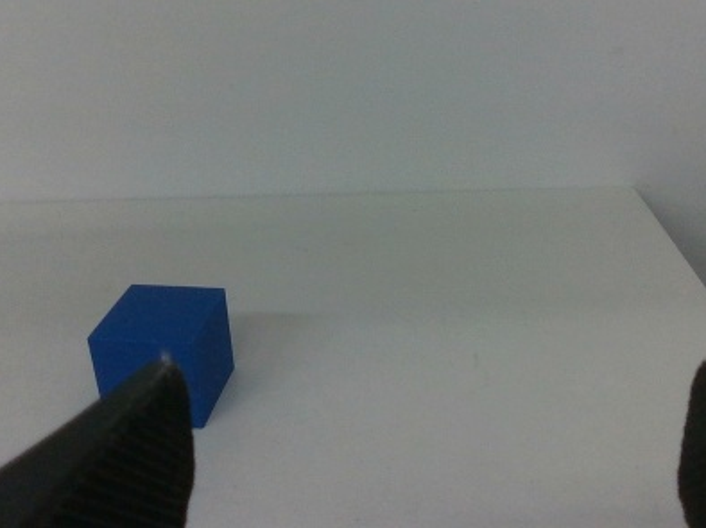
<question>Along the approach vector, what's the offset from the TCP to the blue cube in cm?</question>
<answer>25.0</answer>
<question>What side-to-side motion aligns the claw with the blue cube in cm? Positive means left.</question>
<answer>11.9</answer>
